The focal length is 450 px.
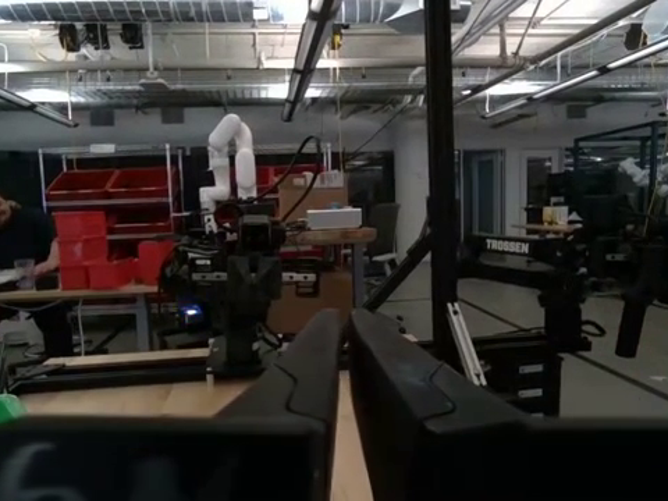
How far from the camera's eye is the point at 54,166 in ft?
15.25

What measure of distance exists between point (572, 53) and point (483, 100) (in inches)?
36.44

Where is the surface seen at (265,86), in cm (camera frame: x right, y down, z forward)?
(-75.5, -177.6, 487.3)

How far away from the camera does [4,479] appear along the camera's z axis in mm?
33

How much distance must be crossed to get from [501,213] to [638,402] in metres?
2.68

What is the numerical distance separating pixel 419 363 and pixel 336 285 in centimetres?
256.7

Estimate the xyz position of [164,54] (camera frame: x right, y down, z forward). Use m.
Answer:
(-1.678, -1.937, 4.373)

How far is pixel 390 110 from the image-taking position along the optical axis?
200.66 inches

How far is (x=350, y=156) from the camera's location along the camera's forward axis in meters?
4.98

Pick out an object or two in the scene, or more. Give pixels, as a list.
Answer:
- seated person (7, 238)

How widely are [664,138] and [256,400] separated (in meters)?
6.09

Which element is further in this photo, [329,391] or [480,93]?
[480,93]

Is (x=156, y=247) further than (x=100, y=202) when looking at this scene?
No

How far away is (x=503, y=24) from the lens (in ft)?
13.13

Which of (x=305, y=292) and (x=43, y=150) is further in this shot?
(x=43, y=150)

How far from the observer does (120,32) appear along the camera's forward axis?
13.225 ft

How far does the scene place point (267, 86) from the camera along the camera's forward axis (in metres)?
4.88

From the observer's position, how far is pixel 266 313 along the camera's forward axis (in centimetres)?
80.3
